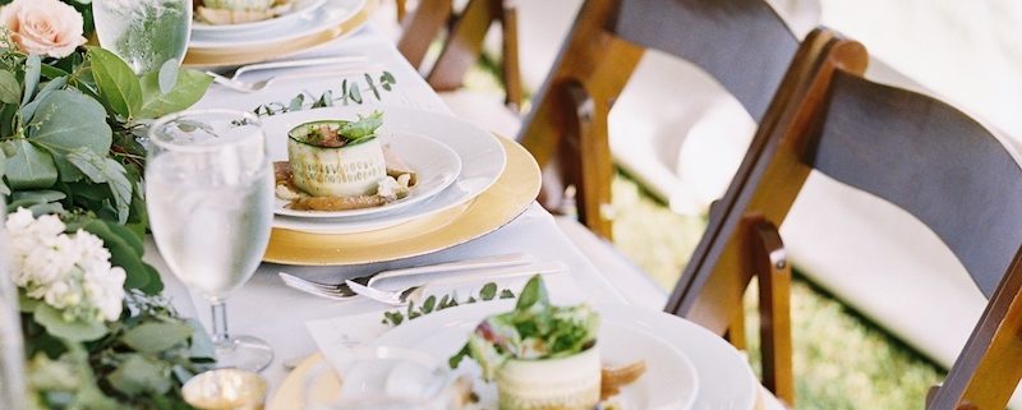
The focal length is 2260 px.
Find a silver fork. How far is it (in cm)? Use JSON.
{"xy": [403, 273], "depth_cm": 203.2}
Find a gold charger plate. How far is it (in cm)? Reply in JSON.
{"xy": [424, 229], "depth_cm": 209.3}
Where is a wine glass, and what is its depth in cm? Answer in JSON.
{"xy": [212, 212], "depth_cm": 174.7}
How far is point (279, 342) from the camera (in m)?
1.921
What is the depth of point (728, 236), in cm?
247.3
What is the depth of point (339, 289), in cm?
200.8
